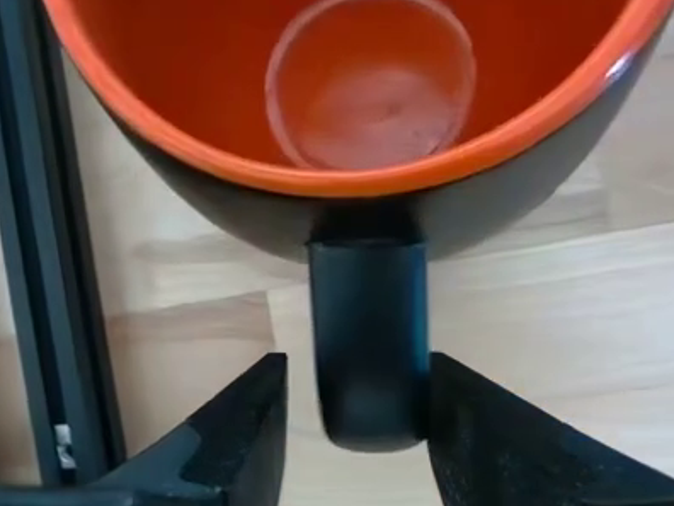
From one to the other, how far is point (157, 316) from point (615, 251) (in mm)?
146

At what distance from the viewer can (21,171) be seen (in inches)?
6.91

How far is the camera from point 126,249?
0.18 meters

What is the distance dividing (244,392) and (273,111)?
0.289 feet

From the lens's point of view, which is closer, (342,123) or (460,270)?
(342,123)

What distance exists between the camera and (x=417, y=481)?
175mm

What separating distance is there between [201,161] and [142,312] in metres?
0.13

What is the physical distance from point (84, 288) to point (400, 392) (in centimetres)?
13.0

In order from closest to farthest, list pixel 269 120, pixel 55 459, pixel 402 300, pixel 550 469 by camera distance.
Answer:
pixel 550 469 → pixel 402 300 → pixel 269 120 → pixel 55 459

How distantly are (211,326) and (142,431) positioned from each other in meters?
0.04

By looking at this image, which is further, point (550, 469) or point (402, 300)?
point (402, 300)

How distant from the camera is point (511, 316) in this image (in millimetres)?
173

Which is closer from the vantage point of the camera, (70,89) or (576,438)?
(576,438)

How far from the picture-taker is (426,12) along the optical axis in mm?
148

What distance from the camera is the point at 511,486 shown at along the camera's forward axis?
0.07 metres

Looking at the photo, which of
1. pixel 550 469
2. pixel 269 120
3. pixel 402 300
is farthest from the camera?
pixel 269 120

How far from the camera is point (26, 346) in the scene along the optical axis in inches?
6.76

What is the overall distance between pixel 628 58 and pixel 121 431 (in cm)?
18.1

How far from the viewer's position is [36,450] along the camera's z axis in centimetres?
17.0

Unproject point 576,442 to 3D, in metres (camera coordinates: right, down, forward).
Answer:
(0.030, 0.024, 0.070)

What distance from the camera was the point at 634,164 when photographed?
0.552ft

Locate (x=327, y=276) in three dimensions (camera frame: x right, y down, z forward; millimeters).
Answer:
(-2, 4, 89)

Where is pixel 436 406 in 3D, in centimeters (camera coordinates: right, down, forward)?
(1.7, 2.6, 9.4)
